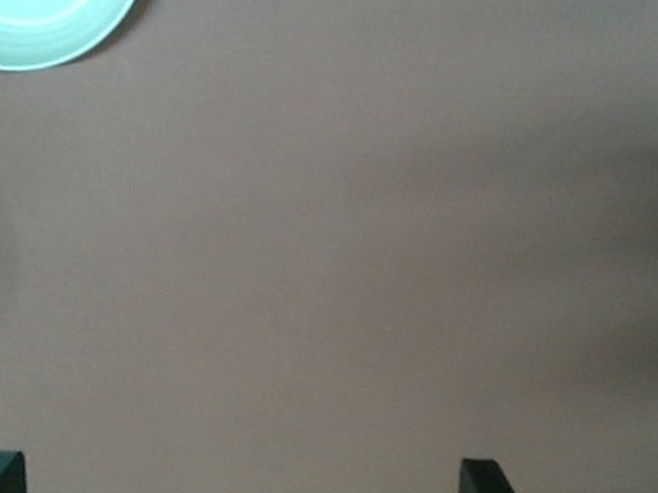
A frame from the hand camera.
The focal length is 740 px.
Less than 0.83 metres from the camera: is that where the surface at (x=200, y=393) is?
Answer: Yes
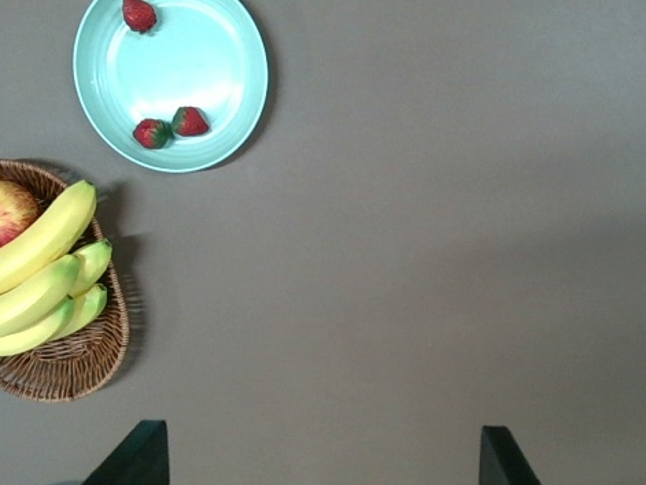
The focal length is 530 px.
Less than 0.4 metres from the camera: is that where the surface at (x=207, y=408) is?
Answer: No
